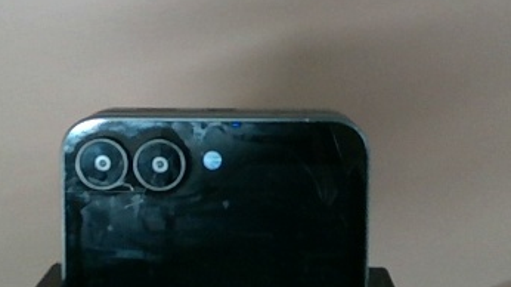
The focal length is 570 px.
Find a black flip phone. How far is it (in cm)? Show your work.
Position in the image: (216, 222)
Endpoints: (65, 264), (365, 264)
Apparent span = 365 - 65 = 300 px
True span ≈ 6.9 cm
Depth = focal length × true span / apparent span = 570 × 6.9 / 300 = 13.1 cm
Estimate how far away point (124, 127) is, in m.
0.13
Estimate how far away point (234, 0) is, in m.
0.30
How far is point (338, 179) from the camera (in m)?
0.13
